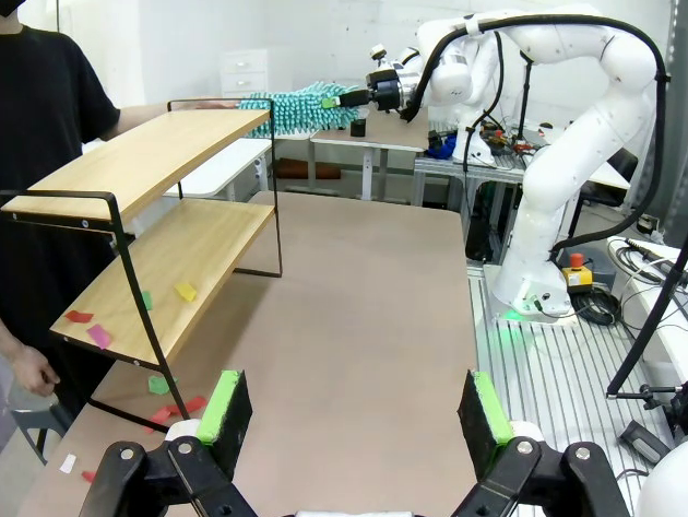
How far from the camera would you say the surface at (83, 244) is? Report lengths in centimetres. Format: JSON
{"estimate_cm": 67.5}
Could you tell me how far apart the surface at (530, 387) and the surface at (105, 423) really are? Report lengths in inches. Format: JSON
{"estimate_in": 31.4}
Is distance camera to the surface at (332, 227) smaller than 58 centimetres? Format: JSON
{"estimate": false}
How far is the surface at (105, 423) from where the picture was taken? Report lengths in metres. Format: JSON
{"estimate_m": 0.485}
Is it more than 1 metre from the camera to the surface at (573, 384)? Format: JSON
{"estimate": false}
